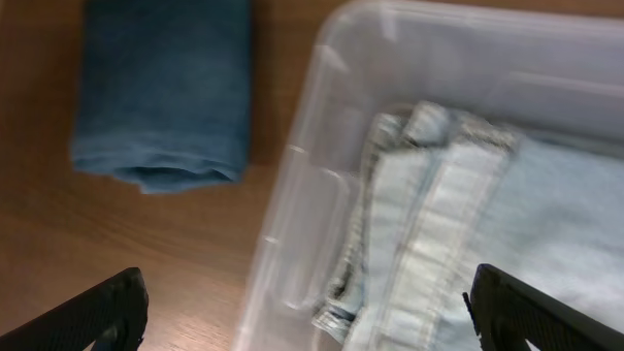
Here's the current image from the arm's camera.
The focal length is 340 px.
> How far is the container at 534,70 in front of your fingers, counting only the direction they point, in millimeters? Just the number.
107
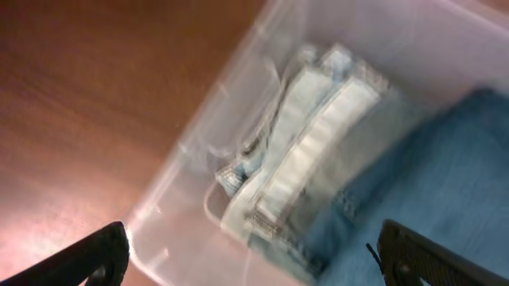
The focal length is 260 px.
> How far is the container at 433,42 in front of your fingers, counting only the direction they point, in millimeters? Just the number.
214
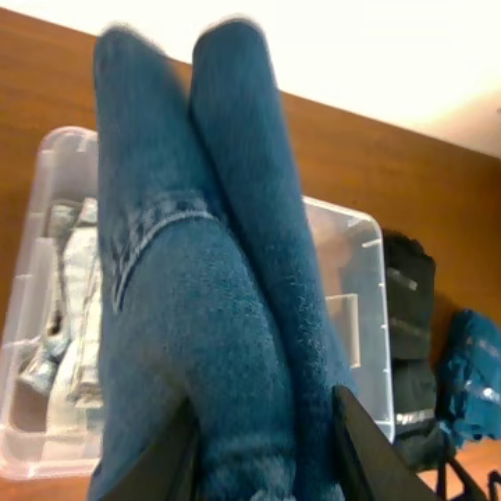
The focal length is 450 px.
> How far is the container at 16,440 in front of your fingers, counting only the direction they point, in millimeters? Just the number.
160
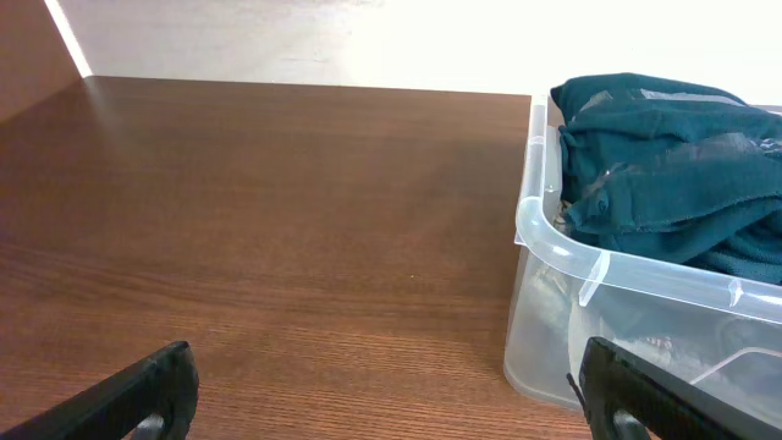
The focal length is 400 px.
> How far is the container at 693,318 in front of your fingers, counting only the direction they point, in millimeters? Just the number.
54
